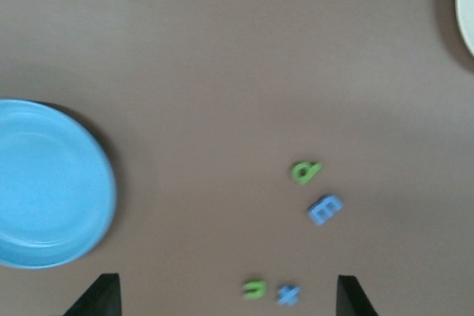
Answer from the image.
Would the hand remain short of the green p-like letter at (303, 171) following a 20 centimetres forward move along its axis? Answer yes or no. yes
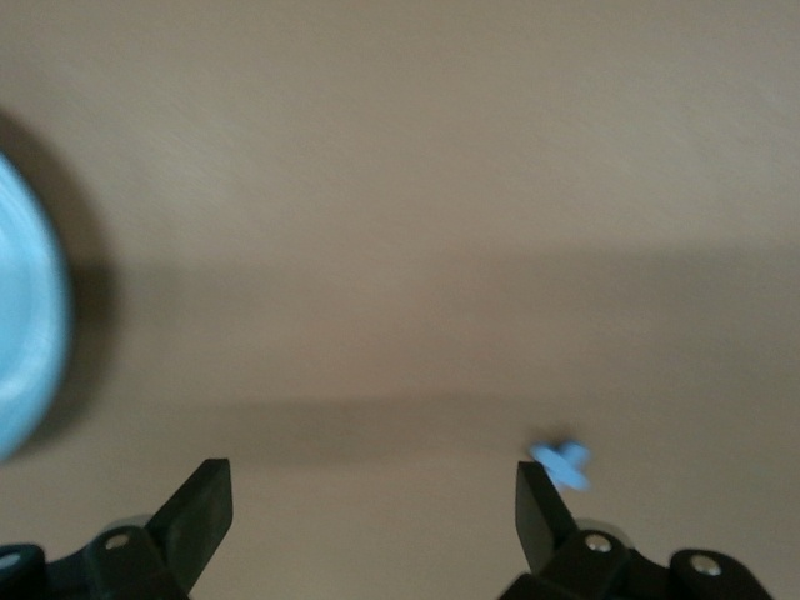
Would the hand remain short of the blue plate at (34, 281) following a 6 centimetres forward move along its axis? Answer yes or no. yes
